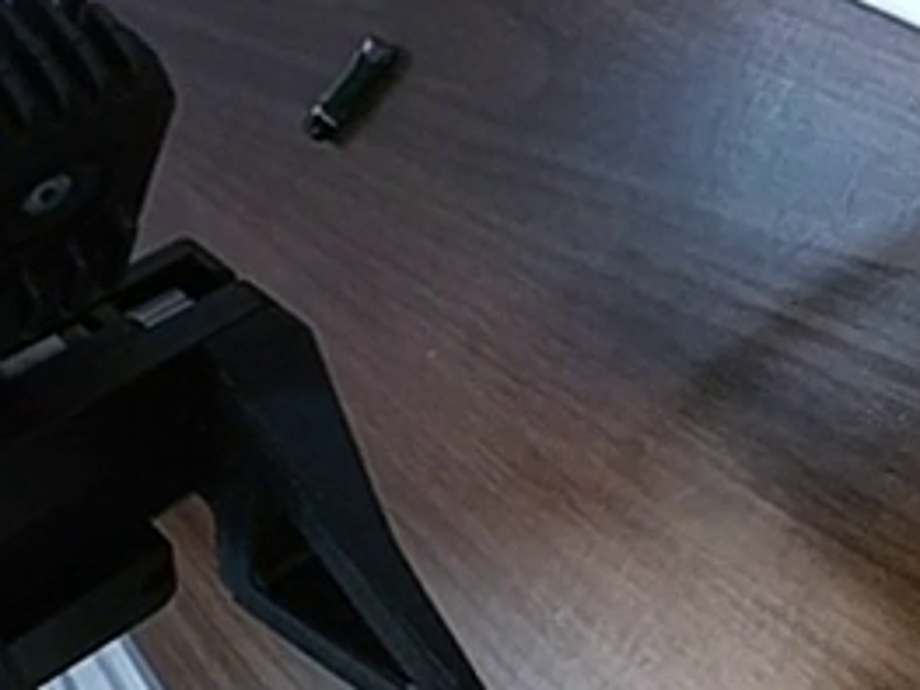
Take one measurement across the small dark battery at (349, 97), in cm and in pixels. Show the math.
Actual span ~ 4.2 cm
Edge pixels: (318, 138), (392, 44)
Span in pixels = sqrt((392 - 318)**2 + (138 - 44)**2) = 120 px
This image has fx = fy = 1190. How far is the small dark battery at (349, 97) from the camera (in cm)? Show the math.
Distance = focal length * actual span / span in pixels = 1190 * 4.2 / 120 = 41.6 cm
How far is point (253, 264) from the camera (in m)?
0.440
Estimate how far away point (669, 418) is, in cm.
28.1
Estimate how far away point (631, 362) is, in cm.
29.4
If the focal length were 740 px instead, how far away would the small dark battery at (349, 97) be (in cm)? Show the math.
Distance = focal length * actual span / span in pixels = 740 * 4.2 / 120 = 25.9 cm
